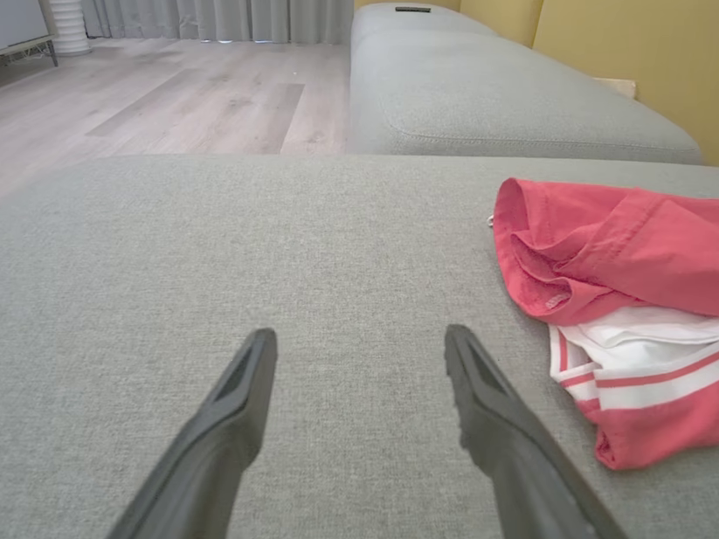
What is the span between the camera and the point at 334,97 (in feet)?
7.06

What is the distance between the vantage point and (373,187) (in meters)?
0.38

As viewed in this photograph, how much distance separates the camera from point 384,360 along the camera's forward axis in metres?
0.22

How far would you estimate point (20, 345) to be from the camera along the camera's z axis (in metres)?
0.22

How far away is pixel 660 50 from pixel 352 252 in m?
0.97

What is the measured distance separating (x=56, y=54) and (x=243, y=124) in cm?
189.6

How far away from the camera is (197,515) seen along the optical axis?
0.06 m

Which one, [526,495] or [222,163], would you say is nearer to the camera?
[526,495]

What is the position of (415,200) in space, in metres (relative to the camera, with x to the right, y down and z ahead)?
(0.046, -0.056, 0.355)

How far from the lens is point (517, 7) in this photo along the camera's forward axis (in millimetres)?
1665

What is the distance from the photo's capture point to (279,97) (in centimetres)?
210.5

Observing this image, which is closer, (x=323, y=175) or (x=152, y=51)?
(x=323, y=175)

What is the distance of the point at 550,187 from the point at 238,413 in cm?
25.2

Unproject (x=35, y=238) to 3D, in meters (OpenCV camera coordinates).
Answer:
(-0.238, -0.023, 0.309)

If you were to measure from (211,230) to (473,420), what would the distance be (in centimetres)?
26.8

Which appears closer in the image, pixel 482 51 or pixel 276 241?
pixel 276 241

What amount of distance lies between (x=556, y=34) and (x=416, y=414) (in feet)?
5.07

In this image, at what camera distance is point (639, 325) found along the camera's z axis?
0.702 feet

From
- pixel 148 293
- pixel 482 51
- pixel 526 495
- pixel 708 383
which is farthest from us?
pixel 482 51

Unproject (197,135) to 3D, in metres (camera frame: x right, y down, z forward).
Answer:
(-0.603, -0.495, 1.614)

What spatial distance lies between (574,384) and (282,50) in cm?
348.1

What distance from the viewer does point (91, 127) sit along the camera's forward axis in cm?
165.0

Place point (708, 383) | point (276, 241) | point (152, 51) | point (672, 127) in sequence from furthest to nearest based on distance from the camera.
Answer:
1. point (152, 51)
2. point (672, 127)
3. point (276, 241)
4. point (708, 383)
